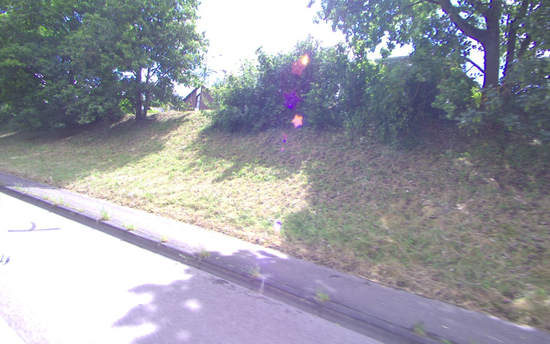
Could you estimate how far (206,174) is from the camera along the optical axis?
9.97m

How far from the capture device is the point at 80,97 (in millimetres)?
16911

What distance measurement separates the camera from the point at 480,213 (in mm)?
5718

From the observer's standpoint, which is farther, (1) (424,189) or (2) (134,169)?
(2) (134,169)

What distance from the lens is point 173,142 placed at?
14568 mm

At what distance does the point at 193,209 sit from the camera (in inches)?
292

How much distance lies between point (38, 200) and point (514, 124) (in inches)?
447

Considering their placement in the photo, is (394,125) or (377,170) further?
(394,125)

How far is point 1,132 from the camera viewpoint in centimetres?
2583

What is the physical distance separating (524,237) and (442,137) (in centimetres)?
525

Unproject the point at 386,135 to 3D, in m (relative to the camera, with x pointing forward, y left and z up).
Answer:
(9.60, -3.72, 1.43)

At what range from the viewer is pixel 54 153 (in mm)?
16177

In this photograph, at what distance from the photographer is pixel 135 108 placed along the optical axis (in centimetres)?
1989

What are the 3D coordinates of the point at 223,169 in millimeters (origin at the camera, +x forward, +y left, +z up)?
(10140, 1875, 345)

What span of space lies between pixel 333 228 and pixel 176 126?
1430 centimetres

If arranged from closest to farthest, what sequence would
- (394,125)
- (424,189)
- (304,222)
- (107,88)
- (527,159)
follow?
(304,222)
(424,189)
(527,159)
(394,125)
(107,88)

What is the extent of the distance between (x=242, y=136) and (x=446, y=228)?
9.90 meters

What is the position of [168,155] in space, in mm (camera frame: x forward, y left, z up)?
(12829, 4897, 1072)

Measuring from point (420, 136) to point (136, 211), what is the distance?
931cm

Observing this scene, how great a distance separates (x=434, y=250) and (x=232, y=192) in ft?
16.9

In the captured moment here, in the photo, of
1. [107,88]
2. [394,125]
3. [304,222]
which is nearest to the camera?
[304,222]

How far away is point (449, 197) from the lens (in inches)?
252

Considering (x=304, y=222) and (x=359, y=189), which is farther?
(x=359, y=189)
